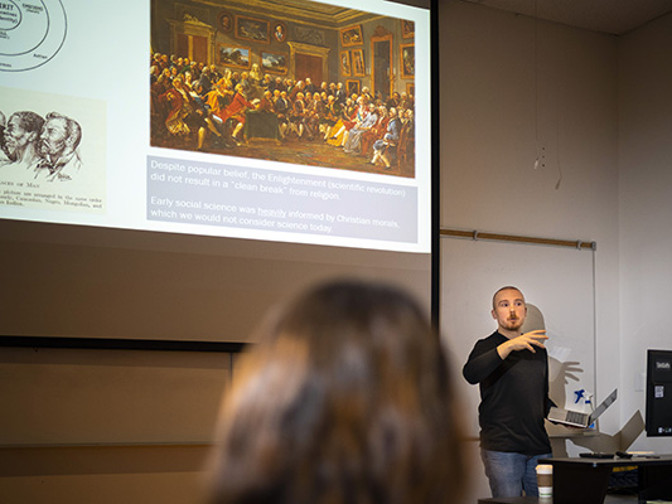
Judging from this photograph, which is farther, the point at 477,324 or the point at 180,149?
the point at 477,324

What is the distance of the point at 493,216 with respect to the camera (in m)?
4.91

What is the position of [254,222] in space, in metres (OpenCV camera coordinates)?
(-0.40, -0.15, 3.97)

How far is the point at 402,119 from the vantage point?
4.50 meters

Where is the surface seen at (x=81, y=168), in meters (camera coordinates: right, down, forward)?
(-1.15, -0.38, 3.66)

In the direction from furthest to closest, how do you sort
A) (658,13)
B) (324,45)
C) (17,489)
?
(658,13) → (324,45) → (17,489)

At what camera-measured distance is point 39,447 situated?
11.7 ft

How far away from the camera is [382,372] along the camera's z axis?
1.93 feet

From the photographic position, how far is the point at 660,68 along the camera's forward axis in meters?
5.15

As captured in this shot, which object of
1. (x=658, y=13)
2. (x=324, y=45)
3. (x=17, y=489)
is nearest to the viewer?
(x=17, y=489)

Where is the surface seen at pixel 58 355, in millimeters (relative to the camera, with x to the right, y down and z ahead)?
(-1242, 466, 3626)

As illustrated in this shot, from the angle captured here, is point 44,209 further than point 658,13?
No

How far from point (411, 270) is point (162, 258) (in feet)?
4.48

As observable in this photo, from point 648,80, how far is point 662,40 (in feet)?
0.84

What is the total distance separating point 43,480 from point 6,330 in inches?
27.2

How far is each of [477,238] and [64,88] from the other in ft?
8.08

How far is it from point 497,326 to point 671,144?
5.29 ft

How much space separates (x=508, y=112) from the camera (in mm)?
5057

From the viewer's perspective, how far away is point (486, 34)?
5.04 meters

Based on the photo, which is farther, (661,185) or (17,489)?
(661,185)

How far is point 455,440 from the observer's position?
60cm

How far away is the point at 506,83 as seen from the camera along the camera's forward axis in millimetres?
5081

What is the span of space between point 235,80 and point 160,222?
2.84 feet
